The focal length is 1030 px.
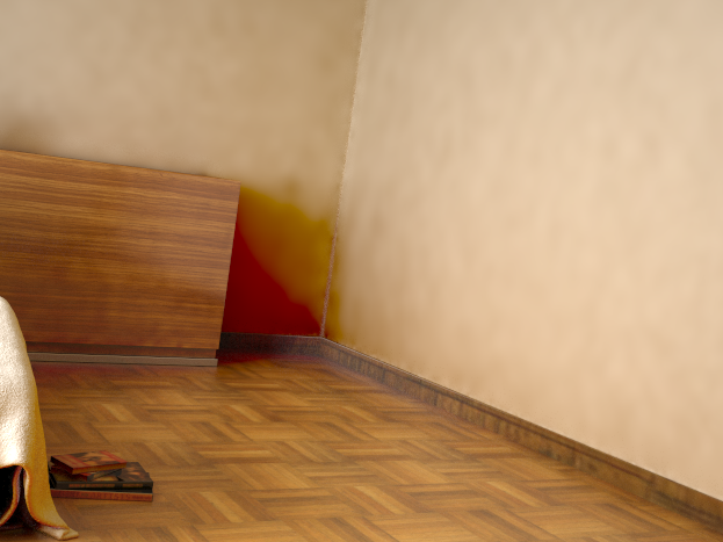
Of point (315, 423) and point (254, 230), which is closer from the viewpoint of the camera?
point (315, 423)

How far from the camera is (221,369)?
4.92m

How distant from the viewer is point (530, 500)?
11.2ft

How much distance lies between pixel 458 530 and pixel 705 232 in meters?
1.32

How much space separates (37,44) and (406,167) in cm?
187

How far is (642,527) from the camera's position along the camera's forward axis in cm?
328

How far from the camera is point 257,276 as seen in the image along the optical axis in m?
5.49

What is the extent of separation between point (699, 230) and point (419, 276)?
1709 millimetres

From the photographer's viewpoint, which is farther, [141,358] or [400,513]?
[141,358]

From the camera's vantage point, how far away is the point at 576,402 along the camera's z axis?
3.95 m

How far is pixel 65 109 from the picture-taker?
4.88m

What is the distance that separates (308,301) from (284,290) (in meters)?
0.16

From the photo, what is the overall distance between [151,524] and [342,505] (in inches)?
24.2

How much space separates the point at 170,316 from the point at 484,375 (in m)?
1.48

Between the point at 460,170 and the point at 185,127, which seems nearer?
the point at 460,170

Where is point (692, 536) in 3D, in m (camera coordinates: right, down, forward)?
(1.03, 0.82, 3.25)

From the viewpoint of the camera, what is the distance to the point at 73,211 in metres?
4.53

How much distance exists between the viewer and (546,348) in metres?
4.12

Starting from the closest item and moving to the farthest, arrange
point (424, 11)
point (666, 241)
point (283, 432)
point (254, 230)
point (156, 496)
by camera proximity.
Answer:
point (156, 496)
point (666, 241)
point (283, 432)
point (424, 11)
point (254, 230)

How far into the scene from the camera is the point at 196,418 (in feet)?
12.8

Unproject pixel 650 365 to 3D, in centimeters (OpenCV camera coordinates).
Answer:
(102, 33, 364)

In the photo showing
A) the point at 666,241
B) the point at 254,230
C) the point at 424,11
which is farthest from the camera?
the point at 254,230

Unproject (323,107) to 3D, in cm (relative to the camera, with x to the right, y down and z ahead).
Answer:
(-21, -89, 555)
